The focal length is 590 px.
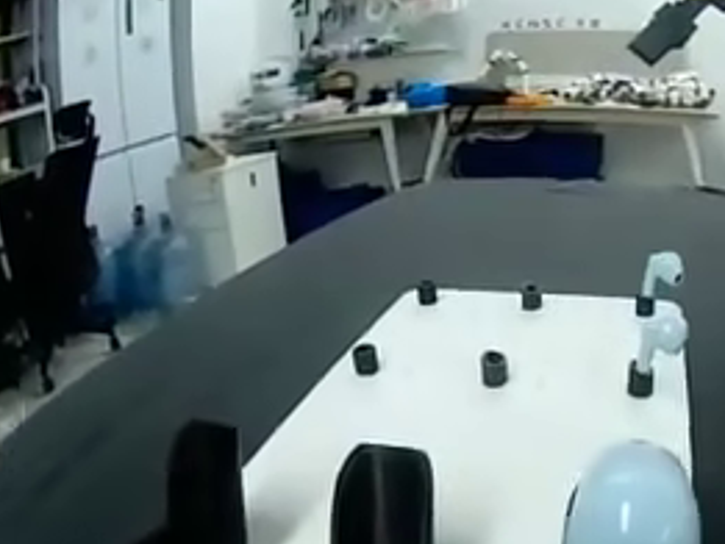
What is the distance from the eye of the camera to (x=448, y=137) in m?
2.800

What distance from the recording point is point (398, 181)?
2.972 metres

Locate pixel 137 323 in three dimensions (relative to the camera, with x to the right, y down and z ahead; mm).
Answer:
(-1154, 201, 2803)

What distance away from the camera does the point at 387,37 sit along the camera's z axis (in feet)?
11.058

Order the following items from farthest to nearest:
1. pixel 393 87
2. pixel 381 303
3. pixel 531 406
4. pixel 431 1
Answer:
1. pixel 393 87
2. pixel 431 1
3. pixel 381 303
4. pixel 531 406

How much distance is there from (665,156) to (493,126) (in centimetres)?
87.2

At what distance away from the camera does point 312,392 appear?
0.255 m

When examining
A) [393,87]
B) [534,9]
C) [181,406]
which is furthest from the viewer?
[393,87]

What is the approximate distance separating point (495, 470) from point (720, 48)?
9.923ft

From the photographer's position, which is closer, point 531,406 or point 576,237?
point 531,406

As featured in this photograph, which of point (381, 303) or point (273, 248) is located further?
point (273, 248)

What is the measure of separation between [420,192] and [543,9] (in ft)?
8.733

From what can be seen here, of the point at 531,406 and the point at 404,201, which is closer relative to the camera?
the point at 531,406

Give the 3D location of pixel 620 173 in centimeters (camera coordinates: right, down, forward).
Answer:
(126.4, -53.0, 273.9)

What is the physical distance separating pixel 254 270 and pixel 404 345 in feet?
0.786

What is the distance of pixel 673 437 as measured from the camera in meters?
0.181

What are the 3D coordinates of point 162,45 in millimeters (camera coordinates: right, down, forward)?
(-1346, -1390, 3335)

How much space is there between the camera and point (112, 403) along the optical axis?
0.307m

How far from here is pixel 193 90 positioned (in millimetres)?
3457

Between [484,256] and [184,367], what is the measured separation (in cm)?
22.6

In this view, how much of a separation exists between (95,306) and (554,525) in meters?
3.164

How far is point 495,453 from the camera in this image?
0.633 feet

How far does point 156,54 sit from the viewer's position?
3.307m
